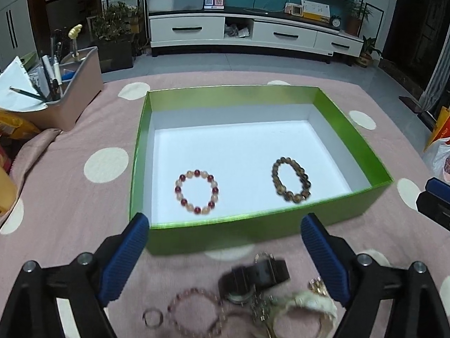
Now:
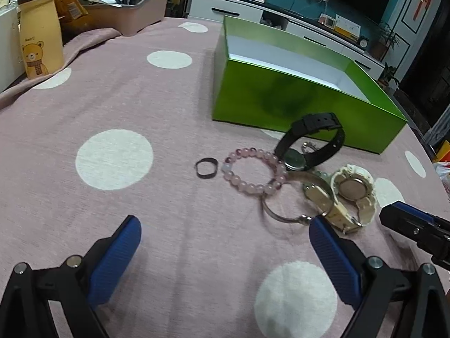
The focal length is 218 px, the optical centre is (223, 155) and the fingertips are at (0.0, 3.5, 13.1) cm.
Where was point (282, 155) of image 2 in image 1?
[223, 296]
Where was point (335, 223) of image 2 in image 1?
out of view
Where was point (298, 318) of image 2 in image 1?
out of view
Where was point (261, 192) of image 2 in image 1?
out of view
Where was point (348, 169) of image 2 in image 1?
[298, 301]
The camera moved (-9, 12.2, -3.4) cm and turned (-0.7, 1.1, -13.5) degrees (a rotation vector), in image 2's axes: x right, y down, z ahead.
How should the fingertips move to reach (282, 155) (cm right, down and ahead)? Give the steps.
Same point in image 1: (223, 296)
Lens distortion: too large to triangulate
Depth by eye ≈ 20.4 cm
Right of the camera = (x - centre x) · depth / focal length = (282 - 223) · 20.4 / 218 = 5.5 cm
Down from the camera = (y - centre y) · depth / focal length = (155 - 155) · 20.4 / 218 = 0.0 cm
From the fingertips = (right, down, depth) - fingertips = (5.5, 0.0, 20.4) - (0.0, 3.5, 13.1) = (5.5, -3.5, 7.3) cm
Between the fingers? no
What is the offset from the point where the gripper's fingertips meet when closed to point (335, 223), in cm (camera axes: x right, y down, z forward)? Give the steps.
Same point in image 1: out of view, so can't triangulate
Depth by eye ≈ 17.2 cm
Right of the camera ≈ 10.1 cm
Down from the camera ≈ 6.2 cm
From the fingertips = (right, down, depth) - fingertips = (10.1, 6.2, 17.2) - (0.0, 3.5, 13.1) = (10.1, 2.7, 4.1) cm
Between the fingers? no
